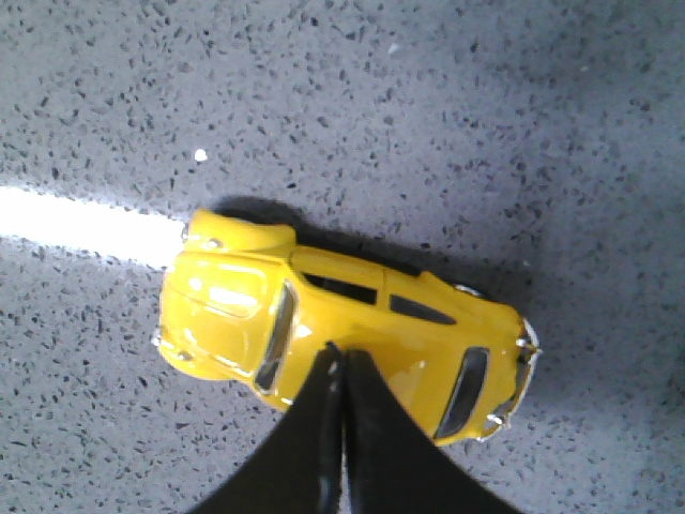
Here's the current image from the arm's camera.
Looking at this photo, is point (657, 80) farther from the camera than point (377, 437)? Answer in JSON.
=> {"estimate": true}
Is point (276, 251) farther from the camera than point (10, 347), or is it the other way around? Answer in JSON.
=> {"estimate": "point (10, 347)"}
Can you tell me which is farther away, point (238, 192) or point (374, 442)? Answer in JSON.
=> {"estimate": "point (238, 192)"}
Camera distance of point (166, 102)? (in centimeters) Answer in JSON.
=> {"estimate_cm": 15.4}
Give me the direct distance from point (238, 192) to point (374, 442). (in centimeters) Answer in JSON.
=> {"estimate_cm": 10.1}
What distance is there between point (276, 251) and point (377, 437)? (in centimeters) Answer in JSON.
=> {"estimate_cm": 6.9}
